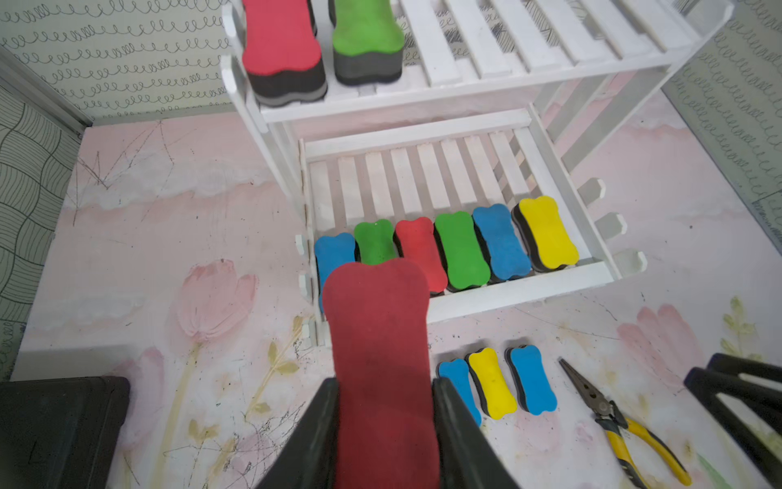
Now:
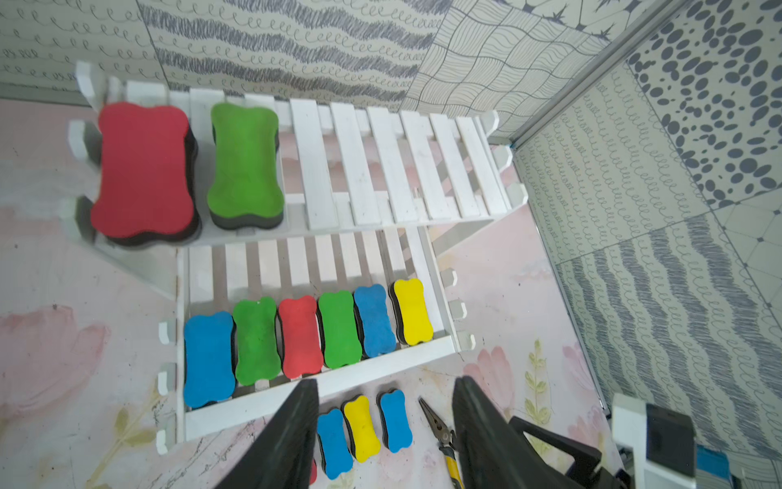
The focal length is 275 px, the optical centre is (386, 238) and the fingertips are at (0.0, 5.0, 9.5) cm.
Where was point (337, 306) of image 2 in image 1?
[455, 226]
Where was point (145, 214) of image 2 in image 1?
[281, 52]
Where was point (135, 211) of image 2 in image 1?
[273, 51]
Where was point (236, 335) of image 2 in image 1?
[359, 253]
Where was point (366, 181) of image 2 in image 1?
[487, 35]
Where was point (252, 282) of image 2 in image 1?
[367, 211]
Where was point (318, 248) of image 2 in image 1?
[427, 174]
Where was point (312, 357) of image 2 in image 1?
[435, 275]
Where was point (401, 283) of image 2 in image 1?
[528, 202]
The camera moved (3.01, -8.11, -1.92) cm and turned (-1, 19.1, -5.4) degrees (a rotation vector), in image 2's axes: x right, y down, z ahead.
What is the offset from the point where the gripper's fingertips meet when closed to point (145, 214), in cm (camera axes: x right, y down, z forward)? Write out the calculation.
Same point in image 1: (281, 52)
Lens distortion: small
With the camera's turn undone = (281, 52) rotated by (1, -19.1, 5.4) degrees = (178, -11)
Shift in y = -11 − 214 = -225 px
Pixels from centre = -11 − 238 = -249 px
Depth = (focal length × move down − pixels from centre × move ahead) / shift = (275 × (-8.11) − (-249) × (-1.92)) / (-225) = (-2230.25 − 478.08) / (-225) = -2708.33 / (-225) = 12.0 cm
Right of the camera = (x − centre x) × depth / focal length = (145 − 386) × 12.0 / 275 = -10.5 cm
Down from the camera = (y − centre y) × depth / focal length = (214 − 238) × 12.0 / 275 = -1.0 cm
Offset = (right, down, depth) − fingertips = (-10.5, -1.0, 12.0) − (0.0, 5.0, 9.5) = (-10.5, -6.0, 2.5) cm
If I closed now, would that point be between the fingertips? no
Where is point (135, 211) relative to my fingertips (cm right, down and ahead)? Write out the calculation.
Same point in image 1: (273, 51)
Lens distortion: small
With the camera's turn undone = (273, 51) rotated by (1, -19.1, 5.4) degrees = (166, -16)
Shift in y = -16 − 211 = -227 px
Pixels from centre = -16 − 238 = -254 px
Depth = (focal length × move down − pixels from centre × move ahead) / shift = (275 × (-8.11) − (-254) × (-1.92)) / (-227) = (-2230.25 − 487.68) / (-227) = -2717.93 / (-227) = 12.0 cm
Right of the camera = (x − centre x) × depth / focal length = (135 − 386) × 12.0 / 275 = -11.0 cm
Down from the camera = (y − centre y) × depth / focal length = (211 − 238) × 12.0 / 275 = -1.2 cm
Offset = (right, down, depth) − fingertips = (-11.0, -1.2, 12.0) − (0.0, 5.0, 9.5) = (-11.0, -6.2, 2.5) cm
If I closed now, would that point be between the fingertips? no
